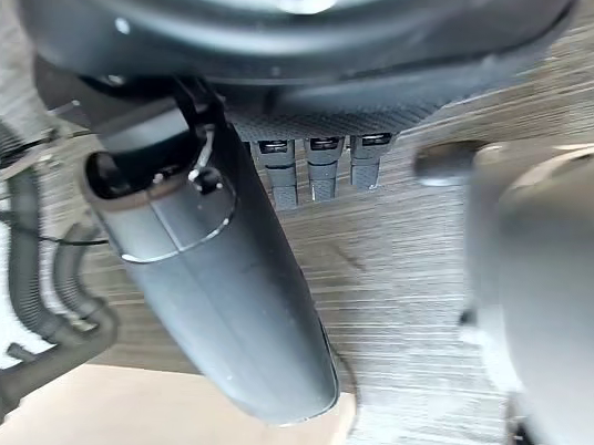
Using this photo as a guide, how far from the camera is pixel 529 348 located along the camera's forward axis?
10.3 centimetres

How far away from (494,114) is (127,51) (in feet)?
1.99

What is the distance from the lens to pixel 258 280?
6.2 centimetres

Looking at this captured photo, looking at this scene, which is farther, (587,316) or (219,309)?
(587,316)

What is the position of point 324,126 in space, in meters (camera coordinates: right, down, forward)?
(0.006, -0.019, 0.071)

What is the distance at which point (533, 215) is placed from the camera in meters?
0.11

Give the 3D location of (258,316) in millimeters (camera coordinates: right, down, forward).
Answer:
(-7, 18, 63)

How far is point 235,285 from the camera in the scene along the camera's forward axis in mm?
59

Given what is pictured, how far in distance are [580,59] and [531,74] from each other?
5.9 centimetres

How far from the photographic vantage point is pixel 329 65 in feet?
0.16

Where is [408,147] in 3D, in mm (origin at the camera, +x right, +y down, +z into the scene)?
(191, -127, 595)

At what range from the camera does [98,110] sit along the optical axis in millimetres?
53

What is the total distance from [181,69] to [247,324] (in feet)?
0.14

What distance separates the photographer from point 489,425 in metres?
0.61

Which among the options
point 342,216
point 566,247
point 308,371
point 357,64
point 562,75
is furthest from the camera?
point 342,216

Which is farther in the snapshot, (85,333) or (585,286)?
(85,333)

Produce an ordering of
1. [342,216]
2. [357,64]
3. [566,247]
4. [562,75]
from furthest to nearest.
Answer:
[342,216], [562,75], [566,247], [357,64]

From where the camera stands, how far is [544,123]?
517 mm

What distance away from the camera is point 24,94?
3.275 feet

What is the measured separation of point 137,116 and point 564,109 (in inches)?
24.72

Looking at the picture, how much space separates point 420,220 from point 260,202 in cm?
58.5

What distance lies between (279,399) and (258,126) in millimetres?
59
